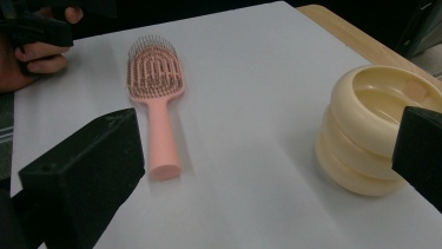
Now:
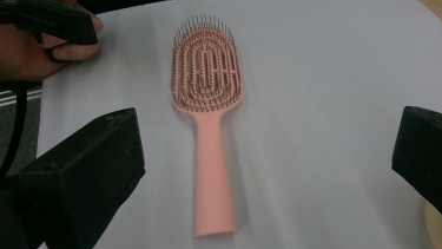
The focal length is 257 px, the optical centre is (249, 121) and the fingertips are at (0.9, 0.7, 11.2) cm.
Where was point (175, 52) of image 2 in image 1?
[129, 63]
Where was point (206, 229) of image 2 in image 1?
[157, 164]
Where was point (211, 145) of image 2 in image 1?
[159, 116]
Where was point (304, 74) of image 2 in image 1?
[231, 73]
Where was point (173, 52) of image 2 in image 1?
[128, 63]
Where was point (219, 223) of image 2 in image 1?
[167, 160]
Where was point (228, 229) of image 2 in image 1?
[173, 163]
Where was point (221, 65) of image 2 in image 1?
[166, 70]
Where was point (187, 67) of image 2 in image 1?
[140, 72]
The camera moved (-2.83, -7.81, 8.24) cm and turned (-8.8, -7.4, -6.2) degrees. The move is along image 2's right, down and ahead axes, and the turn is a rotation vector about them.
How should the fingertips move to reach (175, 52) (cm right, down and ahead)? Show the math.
Match in image 1: (129, 63)
Lens distortion: small
Without the rotation = (129, 63) rotated by (8.8, 7.4, 6.2) degrees = (171, 13)
Disparity in y = 13 − 52 = -39 px
Pixels from centre = 13 − 121 = -108 px
Depth = (focal length × move down − pixels from centre × move ahead) ÷ disparity = (257 × (-7.81) − (-108) × 8.24) ÷ (-39) = (-2007.17 − (-889.92)) ÷ (-39) = -1117.25 ÷ (-39) = 28.6 cm
Right of the camera = (x − centre x) × depth ÷ focal length = (175 − 249) × 28.6 ÷ 257 = -8.2 cm
Down from the camera = (y − centre y) × depth ÷ focal length = (52 − 121) × 28.6 ÷ 257 = -7.7 cm
From the fingertips = (right, down, depth) − fingertips = (-8.2, -7.7, 28.6) − (0.9, 0.7, 11.2) = (-9.1, -8.4, 17.4) cm
Would the fingertips close on that exact spot? no
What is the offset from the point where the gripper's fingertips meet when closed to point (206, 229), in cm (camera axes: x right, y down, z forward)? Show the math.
Match in image 1: (157, 164)
Lens distortion: small
Without the rotation = (157, 164) rotated by (8.8, 7.4, 6.2) degrees = (192, 115)
Disparity in y = 115 − 229 = -114 px
Pixels from centre = 115 − 121 = -6 px
Depth = (focal length × move down − pixels from centre × move ahead) ÷ disparity = (257 × (-7.81) − (-6) × 8.24) ÷ (-114) = (-2007.17 − (-49.44)) ÷ (-114) = -1957.73 ÷ (-114) = 17.2 cm
Right of the camera = (x − centre x) × depth ÷ focal length = (206 − 249) × 17.2 ÷ 257 = -2.9 cm
Down from the camera = (y − centre y) × depth ÷ focal length = (229 − 121) × 17.2 ÷ 257 = 7.2 cm
From the fingertips = (right, down, depth) − fingertips = (-2.9, 7.2, 17.2) − (0.9, 0.7, 11.2) = (-3.8, 6.5, 6.0) cm
Would the fingertips close on that exact spot? no
